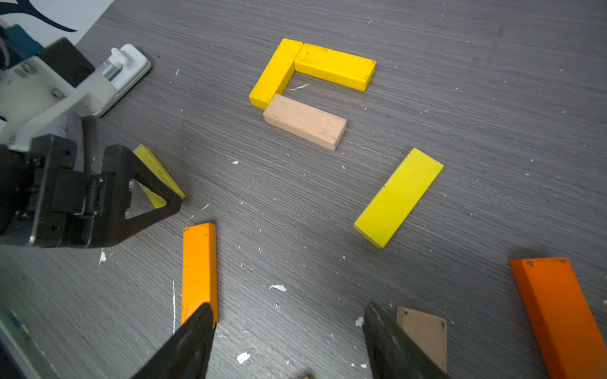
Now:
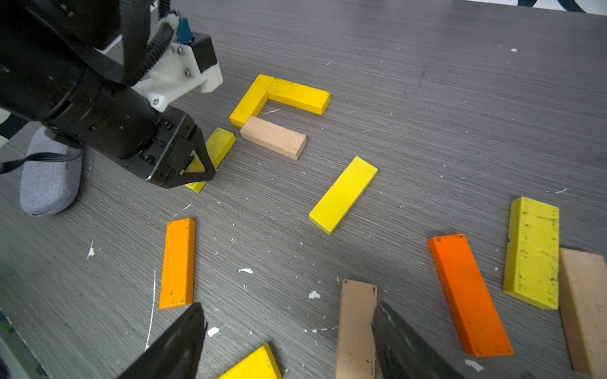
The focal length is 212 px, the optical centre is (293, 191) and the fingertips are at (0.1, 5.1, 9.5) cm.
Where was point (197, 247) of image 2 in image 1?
[219, 256]
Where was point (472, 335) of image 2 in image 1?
out of view
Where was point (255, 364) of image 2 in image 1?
out of view
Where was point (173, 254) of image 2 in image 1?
[193, 266]
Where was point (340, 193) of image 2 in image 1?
[394, 197]
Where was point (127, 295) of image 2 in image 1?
[145, 309]
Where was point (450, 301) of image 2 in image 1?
[542, 342]
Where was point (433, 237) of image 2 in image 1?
[521, 259]
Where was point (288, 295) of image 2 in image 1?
[330, 320]
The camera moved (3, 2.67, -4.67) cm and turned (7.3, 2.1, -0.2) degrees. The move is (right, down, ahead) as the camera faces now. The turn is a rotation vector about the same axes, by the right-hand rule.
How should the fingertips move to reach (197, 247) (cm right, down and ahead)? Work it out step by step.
Match in image 1: (219, 256)
Lens distortion: small
With the camera's turn undone = (219, 256) rotated by (-7.3, -2.1, 0.2) degrees = (206, 288)
Disparity in y = 288 - 247 = 41 px
Pixels from centre = 288 - 191 = 97 px
Depth = (focal length * move down - pixels from centre * move ahead) / disparity = (212 * 2.67 - 97 * (-4.67)) / 41 = (566.04 - (-452.99)) / 41 = 1019.03 / 41 = 24.9 cm
Right of the camera ≈ -11.2 cm
Down from the camera ≈ 6.1 cm
Offset = (right, down, depth) - fingertips = (-11.2, 6.1, 24.9) - (0.1, 5.1, 9.5) = (-11.3, 1.0, 15.4) cm
If I closed now, would that point be between the fingertips? no
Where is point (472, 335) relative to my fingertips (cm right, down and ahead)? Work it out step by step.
Match in image 1: out of view, so can't triangulate
Estimated depth ≈ 16.8 cm
Right of the camera ≈ 14.3 cm
Down from the camera ≈ 10.7 cm
Offset = (right, down, depth) - fingertips = (14.3, 10.7, 16.8) - (0.1, 5.1, 9.5) = (14.2, 5.6, 7.3) cm
If I closed now, would that point be between the fingertips? no
